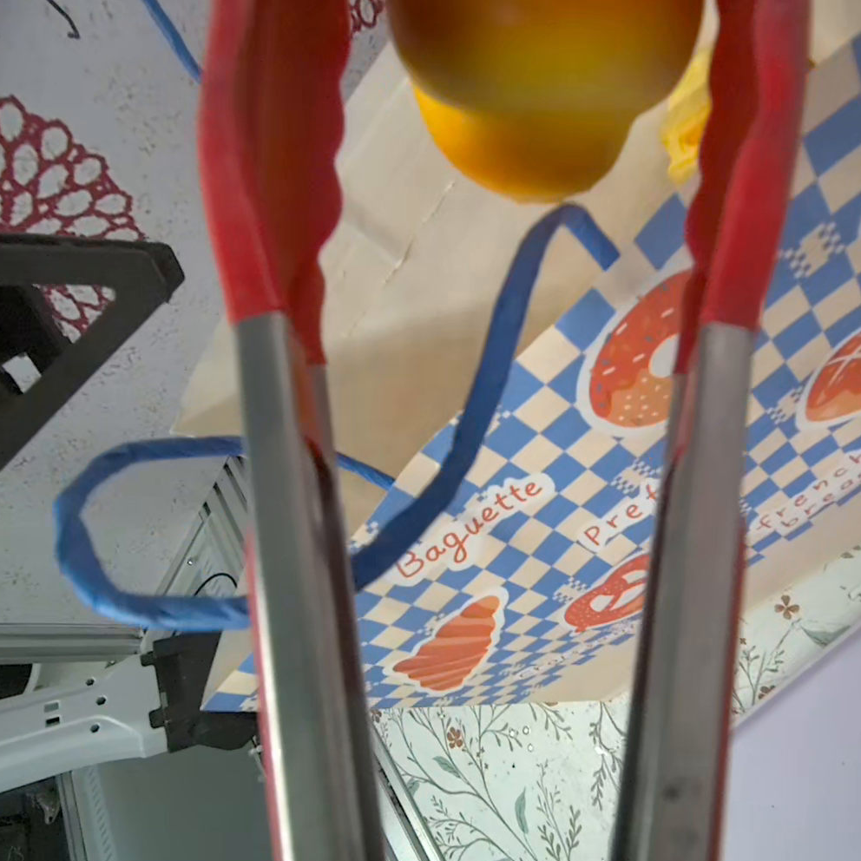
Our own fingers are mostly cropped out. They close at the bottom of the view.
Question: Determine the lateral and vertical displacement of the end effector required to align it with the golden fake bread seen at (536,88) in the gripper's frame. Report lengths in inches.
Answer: 0.3 inches to the right, 4.0 inches up.

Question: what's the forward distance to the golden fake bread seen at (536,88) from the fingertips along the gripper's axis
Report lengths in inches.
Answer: Roughly 1.7 inches.

